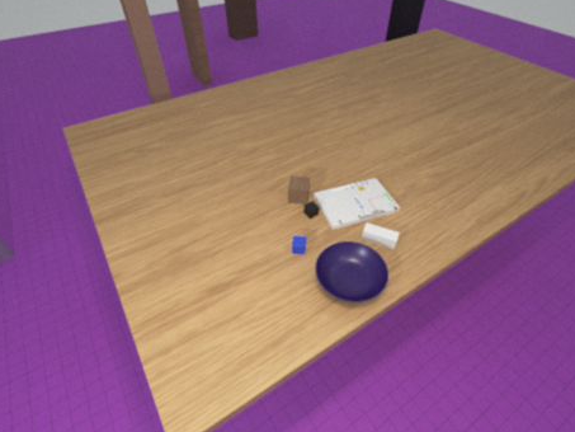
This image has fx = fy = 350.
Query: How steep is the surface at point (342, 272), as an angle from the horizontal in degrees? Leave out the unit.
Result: 1
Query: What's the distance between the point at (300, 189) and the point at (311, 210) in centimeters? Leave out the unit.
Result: 6
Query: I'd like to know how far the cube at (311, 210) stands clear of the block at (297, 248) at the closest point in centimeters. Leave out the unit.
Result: 8
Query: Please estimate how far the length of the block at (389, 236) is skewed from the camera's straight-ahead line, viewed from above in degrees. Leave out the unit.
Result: 65
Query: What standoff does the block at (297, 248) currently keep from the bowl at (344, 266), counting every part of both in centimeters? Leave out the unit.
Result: 4
